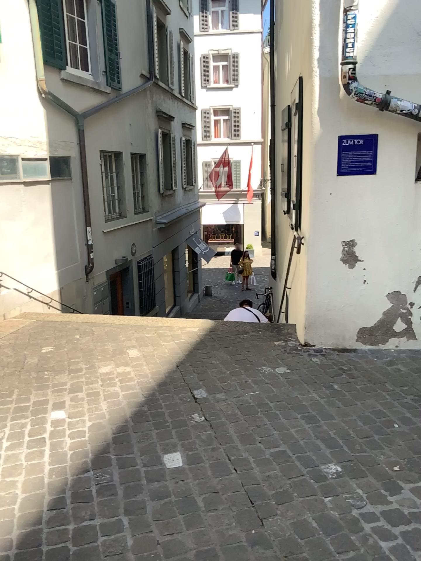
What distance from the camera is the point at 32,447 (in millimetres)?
2371

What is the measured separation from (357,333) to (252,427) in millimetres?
1458

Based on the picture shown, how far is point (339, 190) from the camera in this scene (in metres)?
3.44

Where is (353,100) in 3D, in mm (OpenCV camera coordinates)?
(999, -1256, 3301)

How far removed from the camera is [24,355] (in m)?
3.70

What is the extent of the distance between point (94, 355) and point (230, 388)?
1.22m

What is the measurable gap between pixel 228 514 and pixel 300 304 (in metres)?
2.03

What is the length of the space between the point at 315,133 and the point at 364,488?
234 centimetres

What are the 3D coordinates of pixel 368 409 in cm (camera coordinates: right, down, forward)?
(93, 77, 276)

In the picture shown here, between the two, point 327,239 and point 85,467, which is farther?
point 327,239

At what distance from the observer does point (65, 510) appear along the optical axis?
1.95 m

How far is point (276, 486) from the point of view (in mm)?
2092

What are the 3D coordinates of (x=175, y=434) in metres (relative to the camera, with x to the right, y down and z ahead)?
(-0.19, 0.82, 2.49)

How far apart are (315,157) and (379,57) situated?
0.79 m

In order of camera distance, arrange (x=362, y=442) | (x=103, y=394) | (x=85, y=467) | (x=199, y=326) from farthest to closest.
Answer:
(x=199, y=326), (x=103, y=394), (x=362, y=442), (x=85, y=467)

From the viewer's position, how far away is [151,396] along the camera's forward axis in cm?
290

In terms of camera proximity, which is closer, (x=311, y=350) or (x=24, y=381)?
(x=24, y=381)

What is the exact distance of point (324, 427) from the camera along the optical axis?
257 cm

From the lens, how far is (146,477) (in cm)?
215

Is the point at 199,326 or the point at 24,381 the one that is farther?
the point at 199,326

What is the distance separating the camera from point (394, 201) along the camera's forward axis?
3418mm

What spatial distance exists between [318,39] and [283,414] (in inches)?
99.5

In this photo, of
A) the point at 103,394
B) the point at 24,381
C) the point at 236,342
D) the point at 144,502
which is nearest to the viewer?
the point at 144,502
